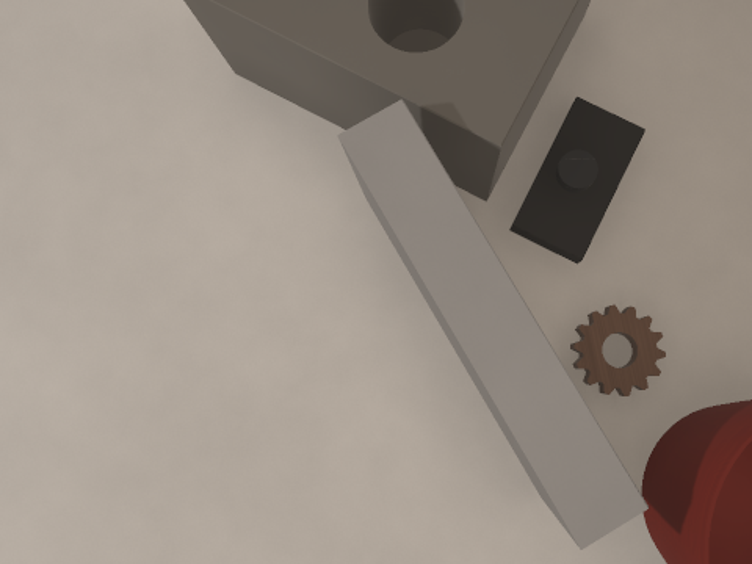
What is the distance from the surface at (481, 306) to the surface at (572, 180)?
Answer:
Approx. 3.9 in.
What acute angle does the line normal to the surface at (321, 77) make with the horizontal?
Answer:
Approx. 0°.
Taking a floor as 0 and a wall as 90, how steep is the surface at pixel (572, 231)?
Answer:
Approx. 0°.
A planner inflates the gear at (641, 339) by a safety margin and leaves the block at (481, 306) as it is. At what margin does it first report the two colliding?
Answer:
Approx. 0.6 in.
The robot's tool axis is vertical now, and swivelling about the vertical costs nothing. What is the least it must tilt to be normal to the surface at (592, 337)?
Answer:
Approx. 1°.
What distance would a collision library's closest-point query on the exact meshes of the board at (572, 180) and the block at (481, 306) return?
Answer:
Approx. 0.9 in.
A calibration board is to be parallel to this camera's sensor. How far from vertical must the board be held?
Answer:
Approx. 81°.
